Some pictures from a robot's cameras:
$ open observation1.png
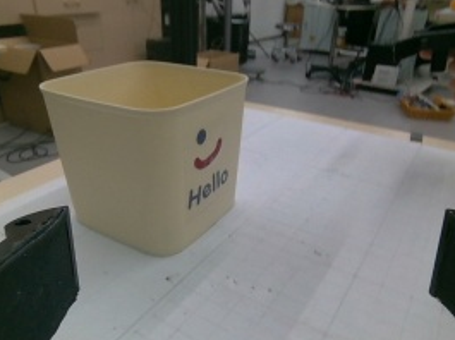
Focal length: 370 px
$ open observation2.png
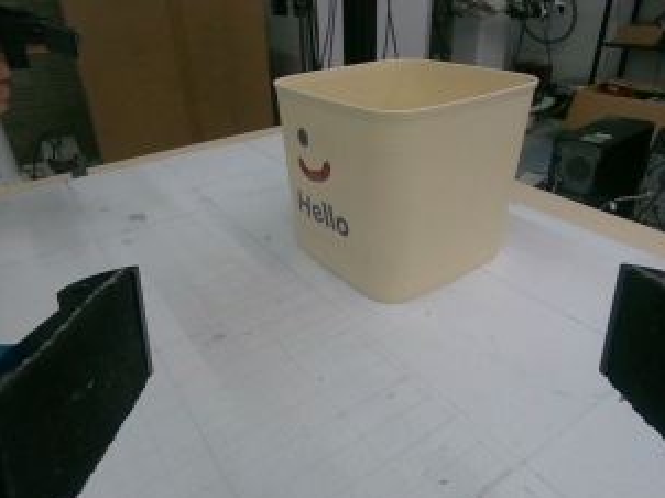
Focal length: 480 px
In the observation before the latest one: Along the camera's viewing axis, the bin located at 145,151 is 29.6 cm out.
